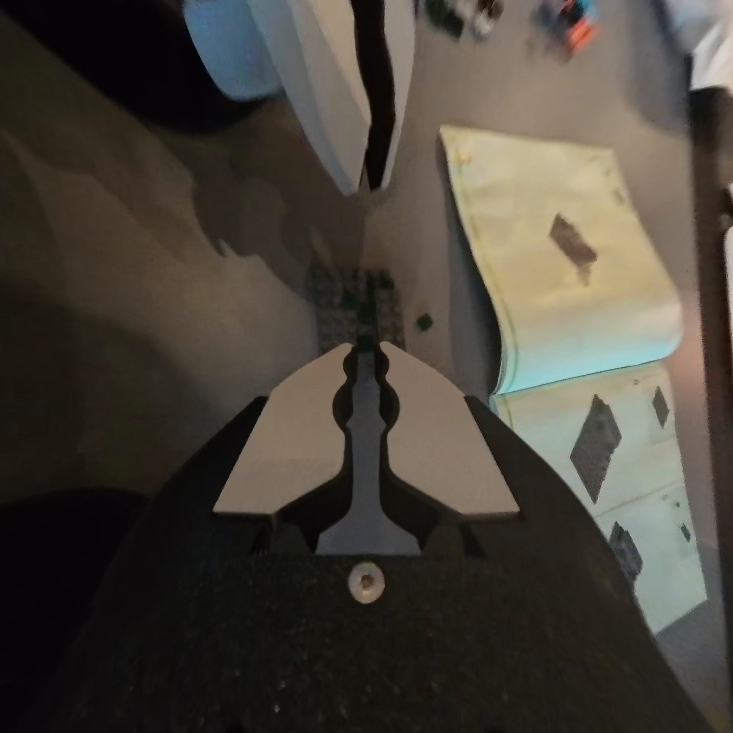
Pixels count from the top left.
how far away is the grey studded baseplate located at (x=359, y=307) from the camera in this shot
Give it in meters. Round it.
0.18
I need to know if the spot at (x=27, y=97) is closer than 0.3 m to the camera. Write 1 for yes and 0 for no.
1
